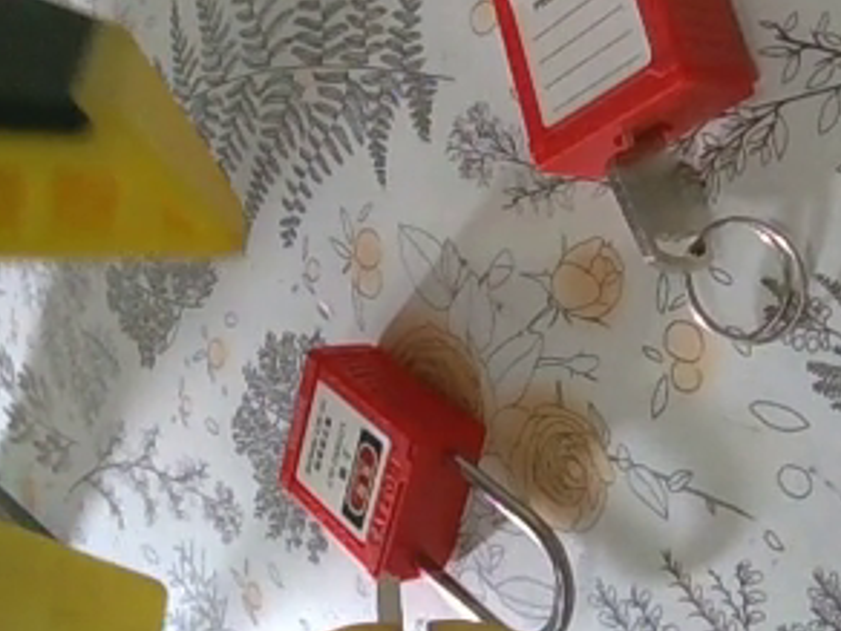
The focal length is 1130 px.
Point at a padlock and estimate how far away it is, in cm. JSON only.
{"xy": [381, 453], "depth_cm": 24.9}
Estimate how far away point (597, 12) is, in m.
0.199
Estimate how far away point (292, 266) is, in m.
0.310
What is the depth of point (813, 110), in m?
0.189
